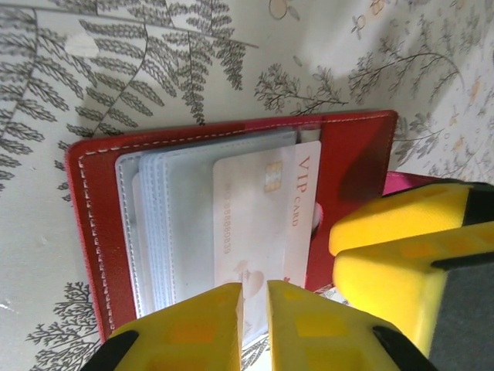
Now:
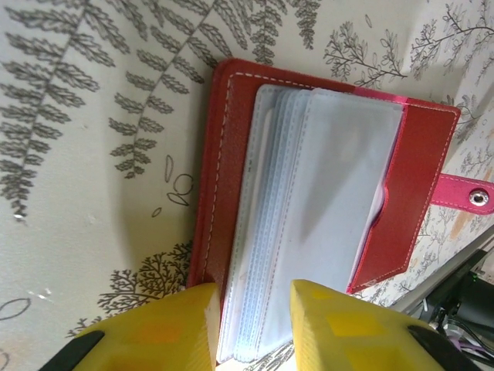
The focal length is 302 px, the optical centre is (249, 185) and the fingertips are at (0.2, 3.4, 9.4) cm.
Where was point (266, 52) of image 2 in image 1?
[196, 97]
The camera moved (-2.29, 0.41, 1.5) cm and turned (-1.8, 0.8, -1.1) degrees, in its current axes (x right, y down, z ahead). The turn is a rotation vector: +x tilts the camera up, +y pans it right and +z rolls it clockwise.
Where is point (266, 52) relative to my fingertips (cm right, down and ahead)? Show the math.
Same point in image 1: (196, 97)
Lens distortion: small
With the camera's turn undone = (196, 97) rotated by (1.8, -0.8, 1.1) degrees = (193, 85)
Disparity in x = 193 - 266 = -73 px
Pixels from centre = 193 - 249 = -56 px
Depth = (focal length · move right - pixels from centre · move ahead) / disparity = (302 · (-2.29) - (-56) · 1.5) / (-73) = (-691.58 - (-84)) / (-73) = -607.58 / (-73) = 8.3 cm
Right of the camera = (x - centre x) · depth / focal length = (266 - 249) · 8.3 / 302 = 0.5 cm
Down from the camera = (y - centre y) · depth / focal length = (52 - 185) · 8.3 / 302 = -3.7 cm
From the fingertips = (right, down, depth) - fingertips = (0.5, -3.7, 8.3) - (0.2, 3.4, 9.4) = (0.3, -7.1, -1.1) cm
Is that point where the fingertips would close? no
